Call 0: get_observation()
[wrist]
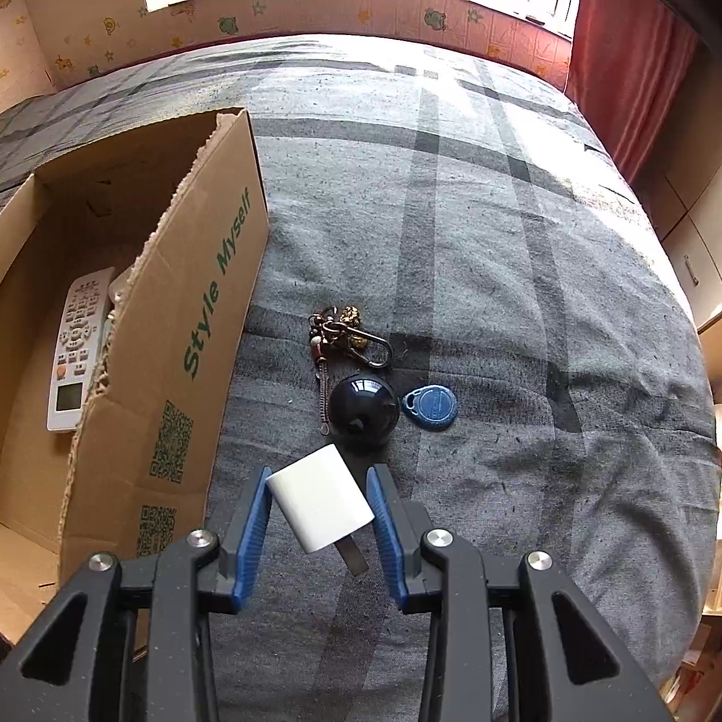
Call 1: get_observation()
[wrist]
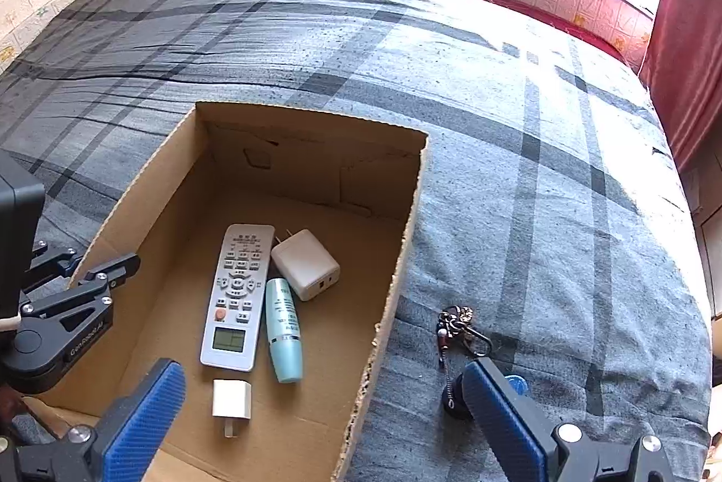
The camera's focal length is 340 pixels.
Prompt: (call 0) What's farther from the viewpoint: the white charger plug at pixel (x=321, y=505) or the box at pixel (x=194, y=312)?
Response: the box

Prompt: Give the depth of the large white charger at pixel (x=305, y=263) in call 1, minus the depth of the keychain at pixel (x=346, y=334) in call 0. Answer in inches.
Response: 3 inches

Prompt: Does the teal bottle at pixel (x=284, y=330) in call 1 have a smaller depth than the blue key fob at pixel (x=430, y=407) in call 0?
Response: no

